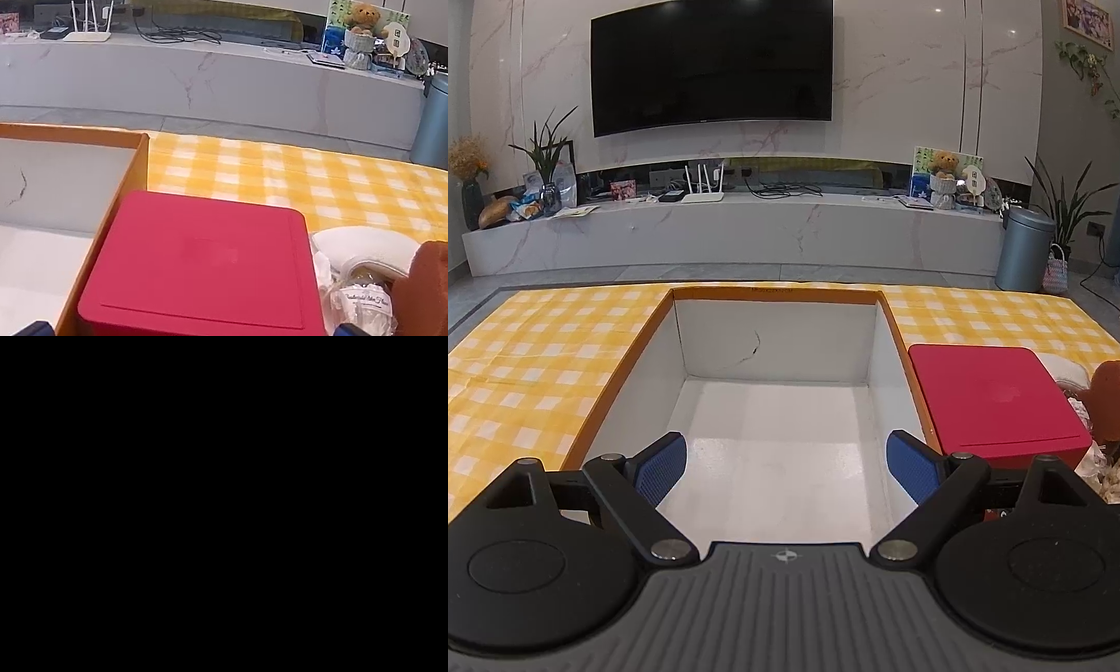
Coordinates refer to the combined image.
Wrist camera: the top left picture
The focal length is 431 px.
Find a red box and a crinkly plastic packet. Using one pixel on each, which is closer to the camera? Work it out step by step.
Red box: at (202, 296), depth ≈ 19.9 cm
Crinkly plastic packet: at (359, 307), depth ≈ 25.4 cm
Comparison: 19.9 < 25.4
Closer: red box
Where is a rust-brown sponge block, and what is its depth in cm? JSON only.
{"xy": [441, 289], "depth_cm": 21.9}
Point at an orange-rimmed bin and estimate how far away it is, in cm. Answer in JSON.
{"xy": [138, 157], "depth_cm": 32.1}
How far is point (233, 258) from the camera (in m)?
0.224
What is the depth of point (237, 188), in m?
0.508
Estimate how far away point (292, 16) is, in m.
1.685
